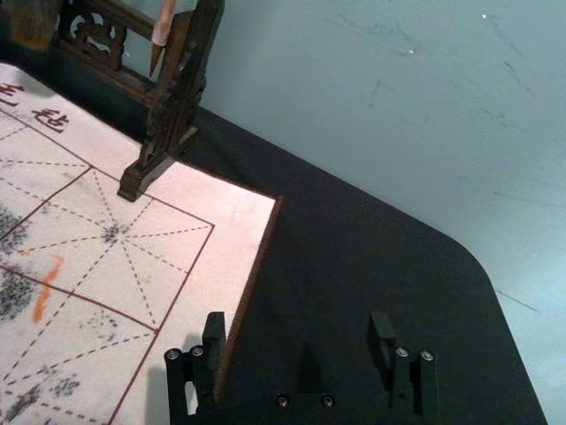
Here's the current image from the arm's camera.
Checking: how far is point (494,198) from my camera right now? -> 40.4 cm.
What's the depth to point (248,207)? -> 29.7 cm.
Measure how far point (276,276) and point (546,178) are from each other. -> 33.1 cm.
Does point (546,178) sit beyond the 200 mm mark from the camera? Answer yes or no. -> Yes.
